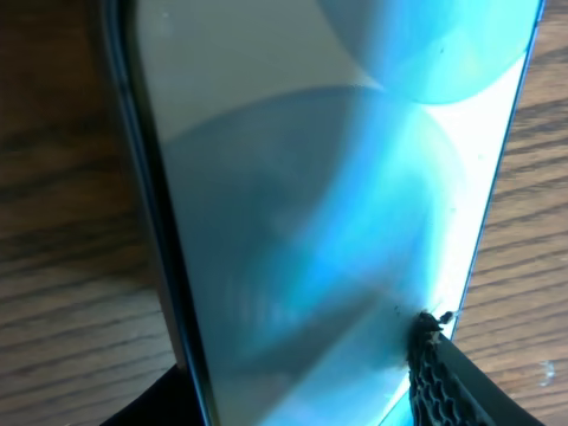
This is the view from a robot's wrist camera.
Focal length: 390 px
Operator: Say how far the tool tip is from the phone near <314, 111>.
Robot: About 5.9 cm from the phone near <314, 111>.
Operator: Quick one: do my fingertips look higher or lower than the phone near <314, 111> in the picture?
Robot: In the picture, the fingertips appear lower than the phone near <314, 111>.
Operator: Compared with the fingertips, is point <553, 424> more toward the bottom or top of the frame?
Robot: Point <553, 424> is nearer the bottom of the frame than the fingertips.
